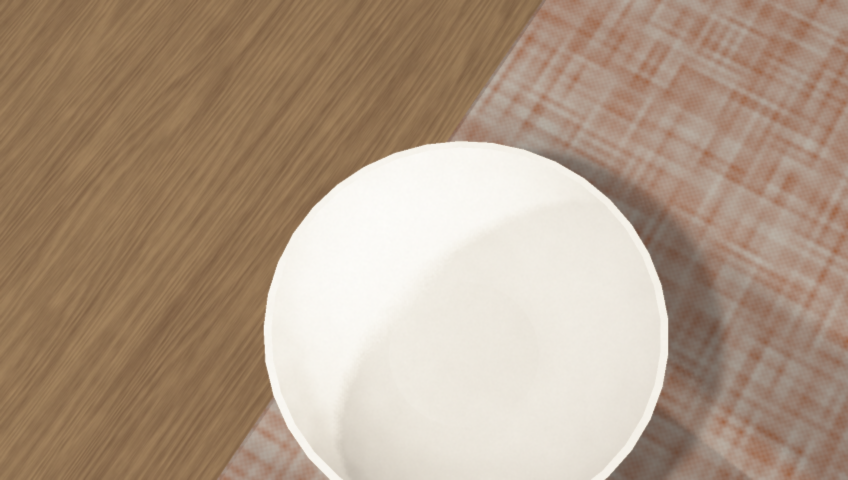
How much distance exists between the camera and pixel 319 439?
1.398 ft

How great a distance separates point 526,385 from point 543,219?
7.3 cm

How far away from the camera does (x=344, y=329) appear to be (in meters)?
0.469

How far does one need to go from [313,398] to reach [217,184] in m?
0.870

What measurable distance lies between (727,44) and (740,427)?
191mm

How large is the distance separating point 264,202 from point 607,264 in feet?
2.805

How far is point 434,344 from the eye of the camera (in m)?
0.474

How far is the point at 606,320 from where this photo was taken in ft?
1.506

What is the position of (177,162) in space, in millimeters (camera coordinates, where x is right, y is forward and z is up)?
(-297, 1289, 93)

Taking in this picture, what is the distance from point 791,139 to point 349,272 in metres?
0.221

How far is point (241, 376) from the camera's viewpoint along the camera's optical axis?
3.915ft

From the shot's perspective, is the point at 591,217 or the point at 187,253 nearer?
the point at 591,217

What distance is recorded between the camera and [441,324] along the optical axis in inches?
18.77

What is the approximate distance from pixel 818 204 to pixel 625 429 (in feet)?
0.520

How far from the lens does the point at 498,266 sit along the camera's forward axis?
19.08 inches

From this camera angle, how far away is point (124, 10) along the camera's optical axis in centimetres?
136.8

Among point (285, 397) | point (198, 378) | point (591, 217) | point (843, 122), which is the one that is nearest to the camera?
point (285, 397)

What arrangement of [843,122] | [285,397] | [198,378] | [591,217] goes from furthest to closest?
[198,378]
[843,122]
[591,217]
[285,397]

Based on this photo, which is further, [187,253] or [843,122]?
[187,253]

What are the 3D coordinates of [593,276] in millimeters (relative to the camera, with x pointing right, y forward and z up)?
(74, 464, -16)

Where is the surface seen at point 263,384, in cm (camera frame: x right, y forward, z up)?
(-17.9, 118.9, -16.1)

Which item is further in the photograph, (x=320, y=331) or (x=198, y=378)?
(x=198, y=378)

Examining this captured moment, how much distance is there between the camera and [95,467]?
45.69 inches
